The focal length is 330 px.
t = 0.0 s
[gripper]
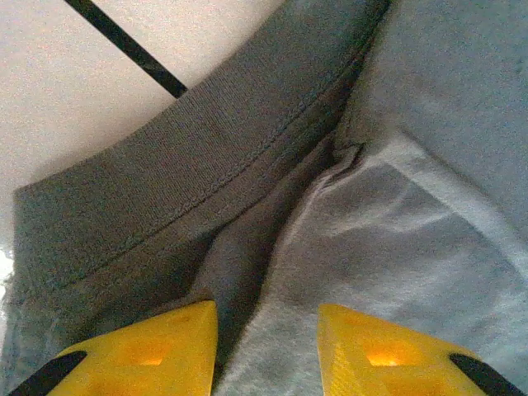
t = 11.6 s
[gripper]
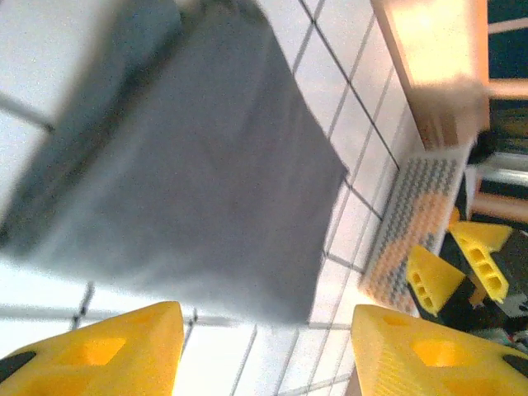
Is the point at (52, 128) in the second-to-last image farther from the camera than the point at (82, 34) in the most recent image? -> no
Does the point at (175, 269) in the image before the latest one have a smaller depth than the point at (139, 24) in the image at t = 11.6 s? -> yes
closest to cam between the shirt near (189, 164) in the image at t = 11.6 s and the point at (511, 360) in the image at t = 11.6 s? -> the point at (511, 360) in the image at t = 11.6 s
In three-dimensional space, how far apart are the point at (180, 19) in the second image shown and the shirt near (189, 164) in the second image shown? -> 92mm
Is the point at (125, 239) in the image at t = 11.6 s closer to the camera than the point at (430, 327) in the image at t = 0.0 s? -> no
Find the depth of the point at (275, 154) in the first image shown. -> 92mm
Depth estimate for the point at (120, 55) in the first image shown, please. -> 78mm
